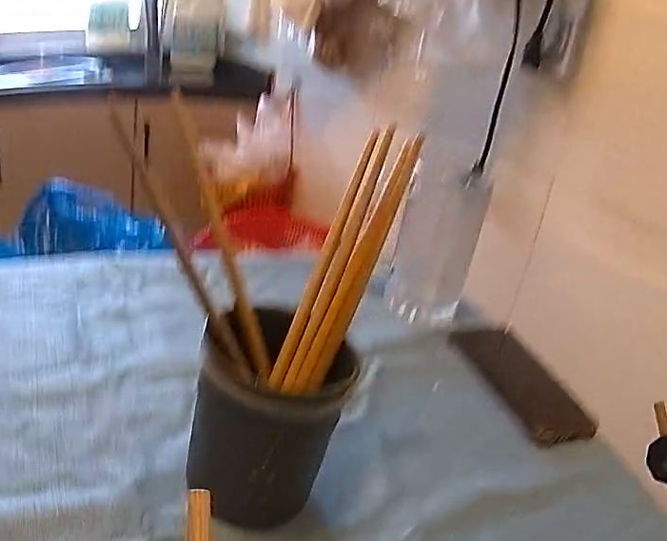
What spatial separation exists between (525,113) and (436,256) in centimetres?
30.5

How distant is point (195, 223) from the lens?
1.559 metres

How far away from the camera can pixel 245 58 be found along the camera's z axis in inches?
64.06

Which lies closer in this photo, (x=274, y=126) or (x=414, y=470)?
(x=414, y=470)

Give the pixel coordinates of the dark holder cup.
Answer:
(268,434)

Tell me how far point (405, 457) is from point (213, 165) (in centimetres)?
103.1

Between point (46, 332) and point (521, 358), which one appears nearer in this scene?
point (46, 332)

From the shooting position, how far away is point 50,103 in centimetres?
126.1

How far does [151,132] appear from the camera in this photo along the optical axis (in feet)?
4.614

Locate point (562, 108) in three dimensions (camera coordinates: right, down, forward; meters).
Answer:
(0.294, -0.216, 0.687)

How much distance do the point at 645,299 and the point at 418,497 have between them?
1.293 ft

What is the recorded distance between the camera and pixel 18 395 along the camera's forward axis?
1.164 ft

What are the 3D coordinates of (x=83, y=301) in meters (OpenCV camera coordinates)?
(-0.219, 0.022, 0.486)

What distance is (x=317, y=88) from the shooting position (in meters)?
1.261

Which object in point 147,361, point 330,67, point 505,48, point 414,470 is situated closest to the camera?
point 414,470

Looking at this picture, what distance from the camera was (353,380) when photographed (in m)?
0.287

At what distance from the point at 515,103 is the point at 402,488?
0.581 meters

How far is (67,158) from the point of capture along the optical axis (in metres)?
1.329
